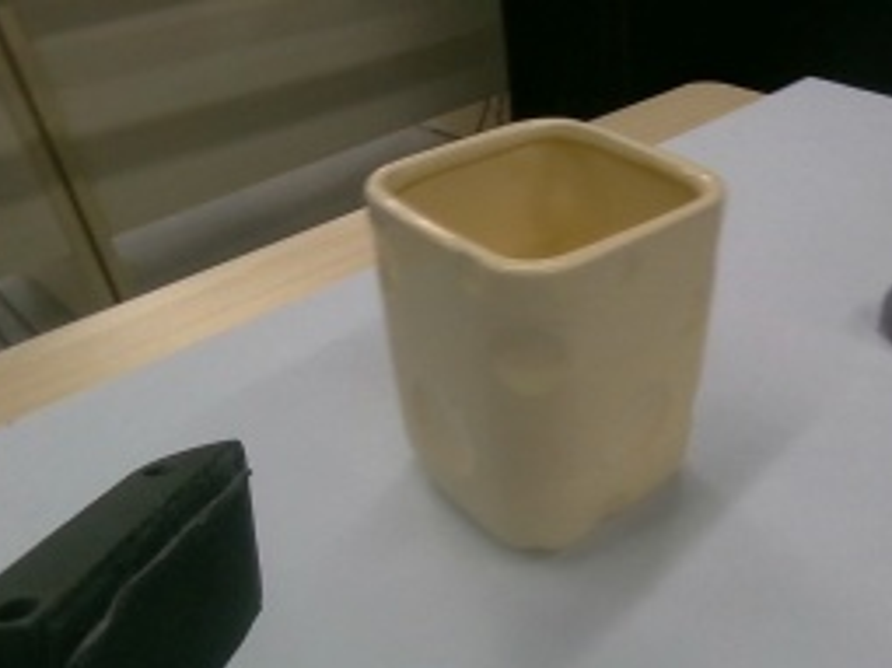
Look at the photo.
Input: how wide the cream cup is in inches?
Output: 3.7
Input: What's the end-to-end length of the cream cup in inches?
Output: 5.3
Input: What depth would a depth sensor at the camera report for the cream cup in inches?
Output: 7.2
